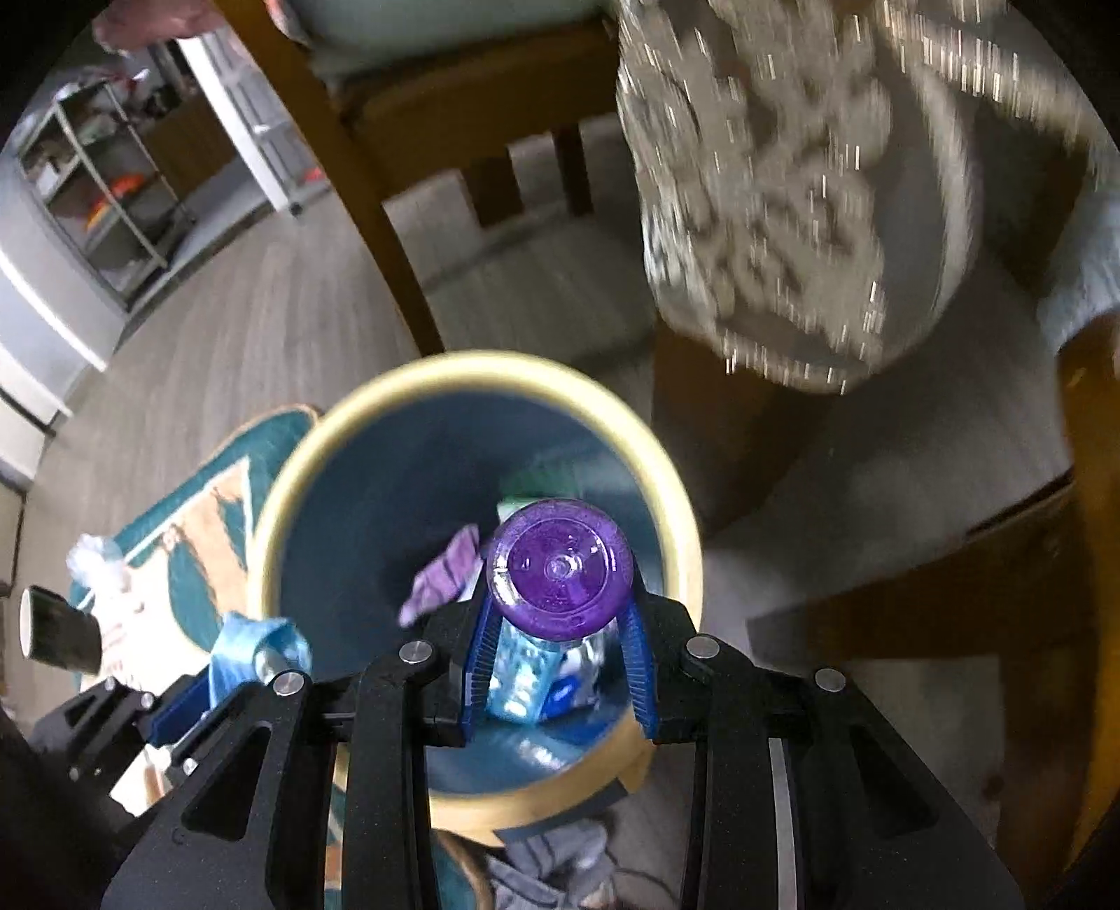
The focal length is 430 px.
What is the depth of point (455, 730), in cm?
6.3
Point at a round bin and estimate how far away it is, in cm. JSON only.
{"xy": [418, 456], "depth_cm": 29.8}
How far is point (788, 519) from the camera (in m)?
0.437
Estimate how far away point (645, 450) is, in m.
0.207
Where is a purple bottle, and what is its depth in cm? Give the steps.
Location: (561, 563)
Edge pixels: (500, 611), (619, 611)
Span in pixels = 619 - 500 = 119 px
Actual span ≈ 2.6 cm
Depth = focal length · actual span / span in pixels = 430 · 2.6 / 119 = 9.4 cm
